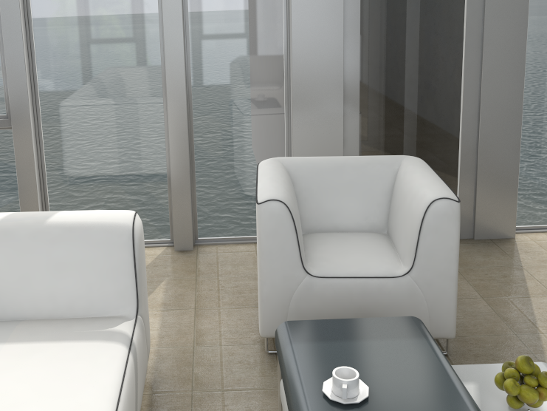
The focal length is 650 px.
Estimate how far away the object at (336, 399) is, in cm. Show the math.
Edges: (321, 390), (369, 392)
Physical span ≈ 13.7 cm
Apparent span = √((369 - 321)² + (392 - 390)²) = 48 px
Depth = focal length × physical span / apparent span = 650 × 13.7 / 48 = 185.5 cm
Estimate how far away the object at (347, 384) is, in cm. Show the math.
Edges: (345, 365), (345, 399)
Physical span ≈ 9.6 cm
Apparent span = 399 - 365 = 34 px
Depth = focal length × physical span / apparent span = 650 × 9.6 / 34 = 183.5 cm
